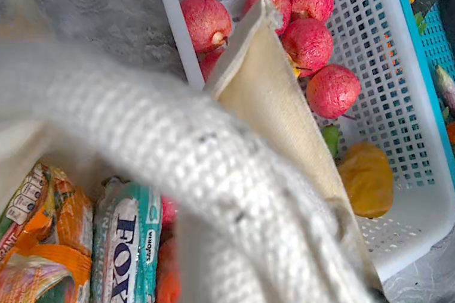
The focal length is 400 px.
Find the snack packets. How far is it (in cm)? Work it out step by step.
Pixel: (120, 267)
Edges: (94, 283), (154, 287)
Size in the image = sqrt((154 - 94)**2 + (287 - 283)**2) = 60 px
True size ~ 3.6 cm
Depth = focal length * true size / size in the image = 400 * 3.6 / 60 = 24.0 cm
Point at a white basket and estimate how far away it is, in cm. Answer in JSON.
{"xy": [392, 81], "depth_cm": 46.6}
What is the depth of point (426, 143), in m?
0.453
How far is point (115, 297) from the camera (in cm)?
23.7
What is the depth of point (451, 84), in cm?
57.6
